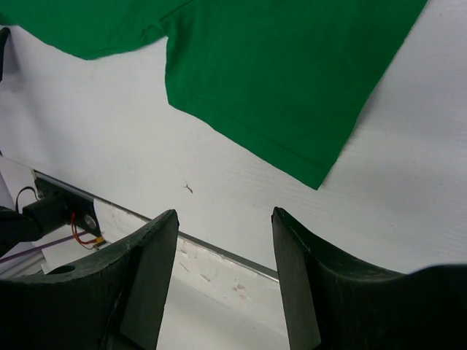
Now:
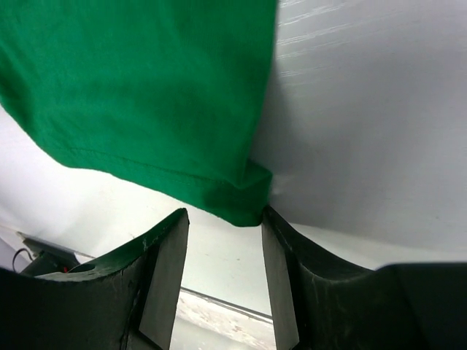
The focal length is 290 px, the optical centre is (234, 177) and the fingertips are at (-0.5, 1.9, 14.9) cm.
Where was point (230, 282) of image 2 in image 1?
[262, 235]
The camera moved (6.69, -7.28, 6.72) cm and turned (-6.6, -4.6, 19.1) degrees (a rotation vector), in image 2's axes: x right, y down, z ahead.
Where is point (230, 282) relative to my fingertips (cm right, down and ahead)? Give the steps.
In image 1: (262, 235)
Lens distortion: small
Without the rotation = (262, 235) rotated by (6.6, 4.6, -19.1) degrees = (297, 186)
Disparity in y = 186 − 282 = -96 px
Pixels from centre = 186 − 177 = 9 px
Depth = (focal length × move down − pixels from centre × move ahead) / disparity = (290 × (-7.28) − 9 × 6.72) / (-96) = (-2111.2 − 60.48) / (-96) = -2171.68 / (-96) = 22.6 cm
Right of the camera = (x − centre x) × depth / focal length = (230 − 234) × 22.6 / 290 = -0.3 cm
Down from the camera = (y − centre y) × depth / focal length = (282 − 177) × 22.6 / 290 = 8.2 cm
From the fingertips = (right, down, depth) − fingertips = (-0.3, 8.2, 22.6) − (-0.5, 1.9, 14.9) = (0.2, 6.3, 7.7) cm
Between the fingers? no
